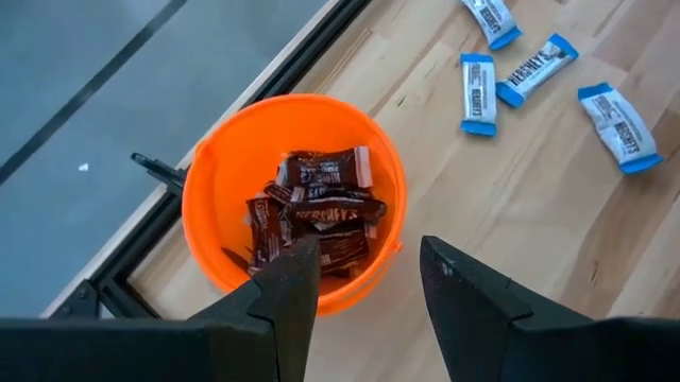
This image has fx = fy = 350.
**does the orange cup fall within 10 inches of gripper tips
(yes/no)**
Yes.

**Aligning with the candy bar at 478,123. Lateral correction? Vertical correction?**
4.8 inches to the right and 0.2 inches up to line up with the candy bar at 478,123.

**How far is it, along the gripper's heading, from the fingertips to the candy bar at 478,123?**
Around 9.6 inches forward.

